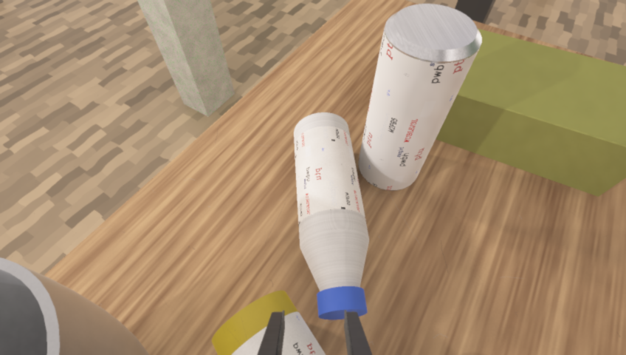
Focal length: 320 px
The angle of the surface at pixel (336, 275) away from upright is 68 deg.
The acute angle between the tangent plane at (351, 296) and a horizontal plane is 20 deg.
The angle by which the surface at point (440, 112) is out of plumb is 1 deg.
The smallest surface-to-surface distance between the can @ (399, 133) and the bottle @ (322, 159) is 0.7 centimeters.
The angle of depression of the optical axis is 56 deg.
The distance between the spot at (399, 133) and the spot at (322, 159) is 5.7 centimeters.
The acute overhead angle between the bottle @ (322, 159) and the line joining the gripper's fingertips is 86 deg.
